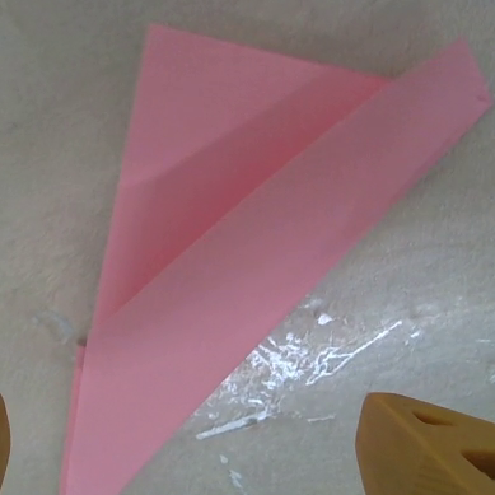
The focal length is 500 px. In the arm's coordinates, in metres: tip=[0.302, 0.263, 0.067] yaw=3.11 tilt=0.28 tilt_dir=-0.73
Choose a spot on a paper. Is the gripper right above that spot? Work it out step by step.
Paper: at (266, 159)
Spot straight below the gripper: (225, 301)
Offset right in the picture ~ 0.011 m
Offset up in the picture ~ 0.041 m
Picture right, in the arm's axes = (cos(yaw), sin(yaw)) = (cos(3.11), sin(3.11)) = (-1.000, 0.032)
Picture up, in the arm's axes = (-sin(yaw), cos(yaw)) = (-0.032, -1.000)
Move = offset right * picture right + offset up * picture up = 0.011 * (-1.000, 0.032) + 0.041 * (-0.032, -1.000) = (-0.012, -0.041) m
New position = tip + move = (0.302, 0.263) + (-0.012, -0.041) = (0.290, 0.222) m
Distance to move = sqrt((-0.012)**2 + (-0.041)**2) = 0.043 m
Lined up (within 0.02 m)? 0.043 >= 0.02, so no
